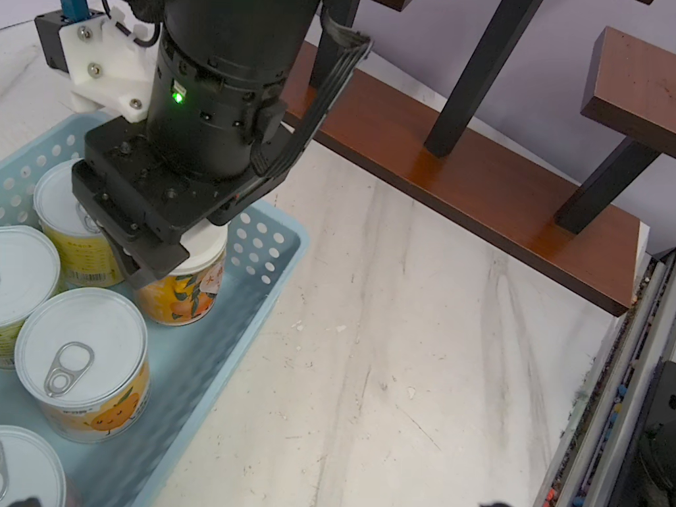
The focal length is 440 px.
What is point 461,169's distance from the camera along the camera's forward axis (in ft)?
1.80

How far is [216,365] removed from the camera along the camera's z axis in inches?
12.81

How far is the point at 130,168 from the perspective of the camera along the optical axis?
19.9 cm

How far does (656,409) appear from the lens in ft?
1.40

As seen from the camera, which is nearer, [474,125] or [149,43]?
[149,43]

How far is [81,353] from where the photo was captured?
24.2cm

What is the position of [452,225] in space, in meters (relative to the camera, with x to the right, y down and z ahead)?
(0.118, -0.027, 0.509)

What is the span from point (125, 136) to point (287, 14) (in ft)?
0.33

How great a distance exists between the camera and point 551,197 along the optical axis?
0.56m

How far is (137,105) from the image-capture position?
215 millimetres

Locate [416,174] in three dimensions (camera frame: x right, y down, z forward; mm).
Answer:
(83, -81, 520)

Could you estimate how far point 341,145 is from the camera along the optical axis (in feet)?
1.70

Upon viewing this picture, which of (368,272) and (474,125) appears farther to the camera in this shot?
(474,125)

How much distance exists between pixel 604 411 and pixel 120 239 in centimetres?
41.9

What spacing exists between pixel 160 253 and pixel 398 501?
0.760ft

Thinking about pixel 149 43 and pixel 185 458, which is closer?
pixel 149 43

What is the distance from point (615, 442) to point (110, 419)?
1.295ft

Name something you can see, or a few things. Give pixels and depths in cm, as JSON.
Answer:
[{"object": "orange-labelled can", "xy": [186, 297], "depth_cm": 29.4}, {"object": "yellow can", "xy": [81, 257], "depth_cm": 30.0}]
